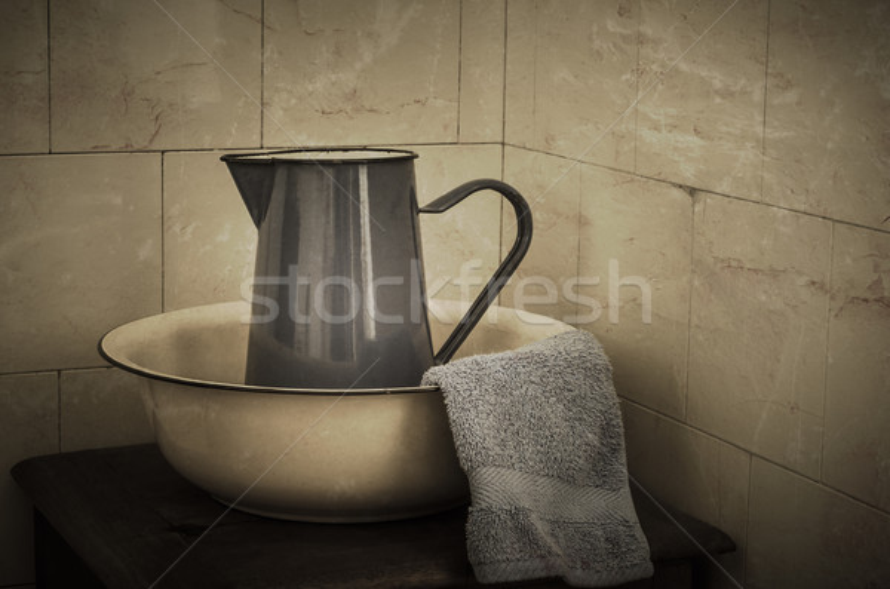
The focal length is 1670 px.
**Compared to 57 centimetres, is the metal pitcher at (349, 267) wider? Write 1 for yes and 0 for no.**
0

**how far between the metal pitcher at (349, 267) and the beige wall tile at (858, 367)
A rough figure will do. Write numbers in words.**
forty-two centimetres

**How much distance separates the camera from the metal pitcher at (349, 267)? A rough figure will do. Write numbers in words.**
one hundred forty centimetres

